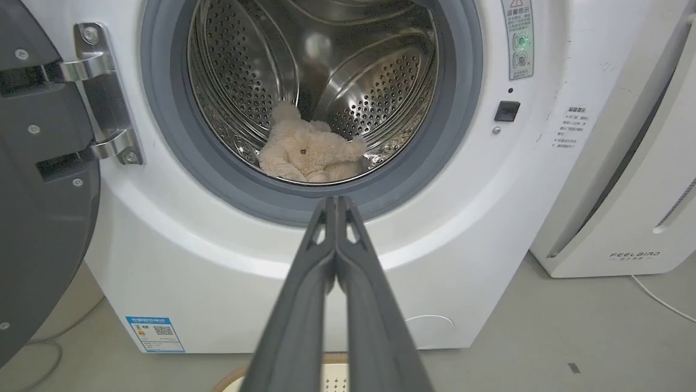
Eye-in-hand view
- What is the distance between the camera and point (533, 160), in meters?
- 0.333 meters.
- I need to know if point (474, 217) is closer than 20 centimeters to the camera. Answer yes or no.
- No.
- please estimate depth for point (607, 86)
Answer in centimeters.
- 29.0 centimeters.
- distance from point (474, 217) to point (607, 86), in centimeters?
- 19.6 centimeters.
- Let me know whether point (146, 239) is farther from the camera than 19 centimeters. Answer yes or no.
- Yes.
